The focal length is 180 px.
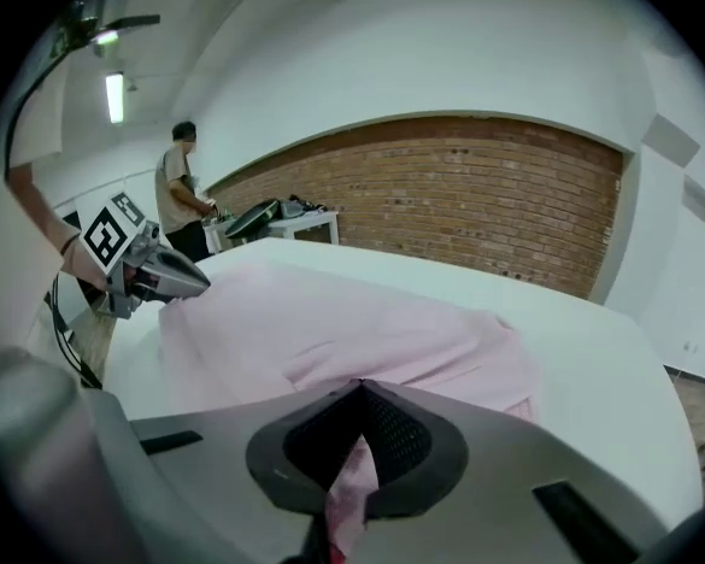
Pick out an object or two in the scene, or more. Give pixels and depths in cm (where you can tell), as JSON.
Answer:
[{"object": "brick wall", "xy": [477, 205], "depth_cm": 99.3}, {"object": "person", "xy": [181, 188]}]

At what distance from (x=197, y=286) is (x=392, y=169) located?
139.0cm

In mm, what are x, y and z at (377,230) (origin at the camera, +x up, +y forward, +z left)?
(428, 1481, -208)

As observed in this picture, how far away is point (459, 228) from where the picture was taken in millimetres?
1118

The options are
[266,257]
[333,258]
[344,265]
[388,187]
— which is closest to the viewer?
[344,265]

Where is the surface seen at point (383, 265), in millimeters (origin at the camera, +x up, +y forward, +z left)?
(33, 356, -62)

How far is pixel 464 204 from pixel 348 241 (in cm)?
101.5

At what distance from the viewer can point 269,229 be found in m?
1.292

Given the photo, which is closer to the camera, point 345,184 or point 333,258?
point 333,258

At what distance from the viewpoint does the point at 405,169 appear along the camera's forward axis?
1157 mm

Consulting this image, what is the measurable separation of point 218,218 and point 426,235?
111.13 inches

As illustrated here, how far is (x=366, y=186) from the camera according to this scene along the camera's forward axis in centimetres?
137.0

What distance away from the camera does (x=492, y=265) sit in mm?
1075

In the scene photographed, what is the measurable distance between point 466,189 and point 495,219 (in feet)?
0.885

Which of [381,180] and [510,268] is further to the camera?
[381,180]

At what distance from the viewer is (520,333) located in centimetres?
16.9

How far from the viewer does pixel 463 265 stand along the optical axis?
1199mm

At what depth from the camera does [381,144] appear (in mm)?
1163
